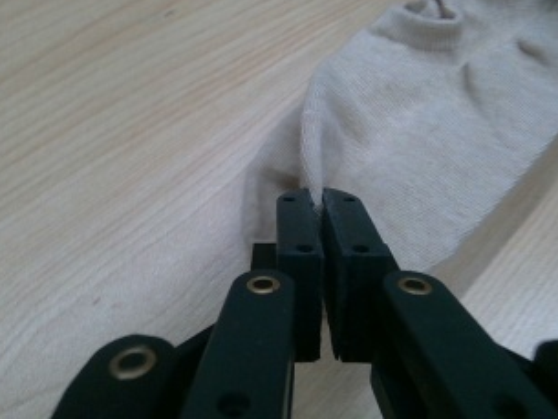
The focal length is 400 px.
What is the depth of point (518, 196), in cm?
15.3
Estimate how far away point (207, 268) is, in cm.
13.9
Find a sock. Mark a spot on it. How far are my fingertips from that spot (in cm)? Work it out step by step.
Where the fingertips would meet: pixel (310, 226), depth ≈ 11.4 cm
Sock: pixel (445, 96), depth ≈ 17.1 cm
Forward = object depth − fingertip depth = 17.1 − 11.4 = 5.7 cm
Right of the fingertips ≈ 6.3 cm
Down from the fingertips ≈ -5.2 cm
Total distance = √(forward² + right² + down²) = √(5.7² + 6.3² + (-5.2)²) = 10.0 cm
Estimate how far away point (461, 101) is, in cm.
16.9
